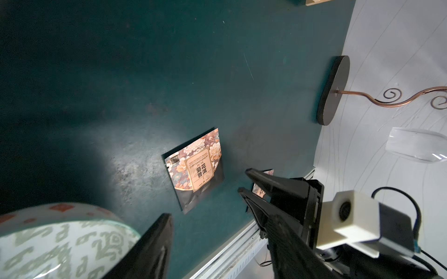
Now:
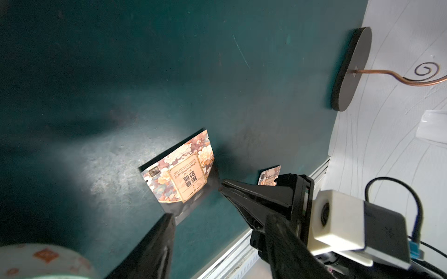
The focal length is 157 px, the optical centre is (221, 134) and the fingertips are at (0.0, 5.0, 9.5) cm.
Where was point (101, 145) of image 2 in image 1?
[139, 131]
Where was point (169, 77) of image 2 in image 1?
[194, 81]
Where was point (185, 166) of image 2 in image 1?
[198, 158]
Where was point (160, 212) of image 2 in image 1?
[174, 198]
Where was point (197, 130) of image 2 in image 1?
[210, 127]
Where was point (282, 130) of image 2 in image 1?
[276, 137]
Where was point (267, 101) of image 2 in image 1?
[265, 110]
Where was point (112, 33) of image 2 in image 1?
[159, 42]
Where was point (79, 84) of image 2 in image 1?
[131, 78]
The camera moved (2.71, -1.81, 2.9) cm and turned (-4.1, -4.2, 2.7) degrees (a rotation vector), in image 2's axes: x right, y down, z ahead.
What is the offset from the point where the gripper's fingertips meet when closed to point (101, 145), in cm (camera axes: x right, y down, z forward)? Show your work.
Same point in image 1: (139, 131)
Lens distortion: small
With the camera's turn undone = (139, 131) rotated by (4.1, 4.2, -2.7) degrees = (153, 124)
Disparity in x = 153 - 101 = 52 px
Pixels from centre = 153 - 221 = -68 px
Depth = (focal length * move right - pixels from centre * move ahead) / disparity = (157 * 2.71 - (-68) * 2.9) / 52 = (425.47 - (-197.2)) / 52 = 622.67 / 52 = 12.0 cm
Right of the camera = (x - centre x) * depth / focal length = (101 - 221) * 12.0 / 157 = -9.2 cm
Down from the camera = (y - centre y) * depth / focal length = (145 - 134) * 12.0 / 157 = 0.8 cm
Offset = (right, down, depth) - fingertips = (-9.2, 0.8, 12.0) - (0.0, 5.0, 9.5) = (-9.2, -4.2, 2.5) cm
Would closing now pinch that exact spot? no
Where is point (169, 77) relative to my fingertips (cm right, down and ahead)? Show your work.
Same point in image 1: (194, 81)
Lens distortion: small
With the camera's turn undone = (194, 81) rotated by (4.1, 4.2, -2.7) degrees = (202, 70)
Disparity in x = 202 - 169 = 33 px
Pixels from centre = 202 - 221 = -19 px
Depth = (focal length * move right - pixels from centre * move ahead) / disparity = (157 * 2.71 - (-19) * 2.9) / 33 = (425.47 - (-55.1)) / 33 = 480.57 / 33 = 14.6 cm
Right of the camera ~ -4.8 cm
Down from the camera ~ -5.0 cm
Offset = (right, down, depth) - fingertips = (-4.8, -5.0, 14.6) - (0.0, 5.0, 9.5) = (-4.8, -10.0, 5.1) cm
Would closing now pinch that exact spot? no
